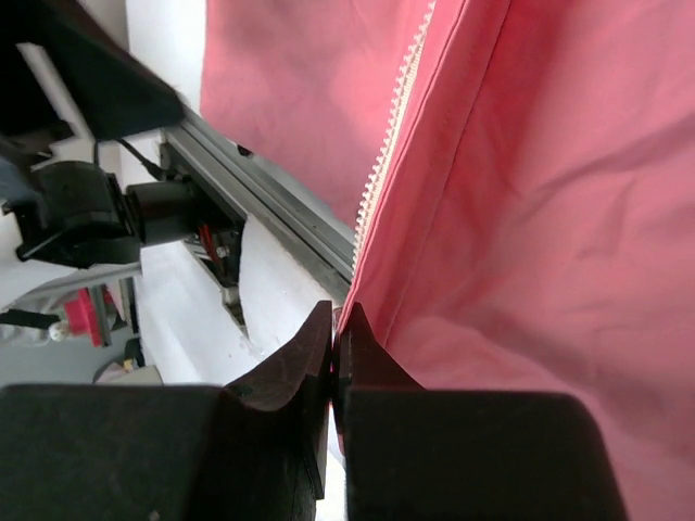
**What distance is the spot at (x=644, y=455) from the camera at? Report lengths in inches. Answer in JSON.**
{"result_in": 5.9}

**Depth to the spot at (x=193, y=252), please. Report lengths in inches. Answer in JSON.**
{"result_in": 20.0}

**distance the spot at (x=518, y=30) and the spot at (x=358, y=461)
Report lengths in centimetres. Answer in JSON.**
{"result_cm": 15.8}

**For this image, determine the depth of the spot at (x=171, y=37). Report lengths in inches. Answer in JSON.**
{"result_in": 16.8}

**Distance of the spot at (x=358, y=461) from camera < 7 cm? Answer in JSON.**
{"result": true}

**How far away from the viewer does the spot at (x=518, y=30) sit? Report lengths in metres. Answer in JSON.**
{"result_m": 0.146}

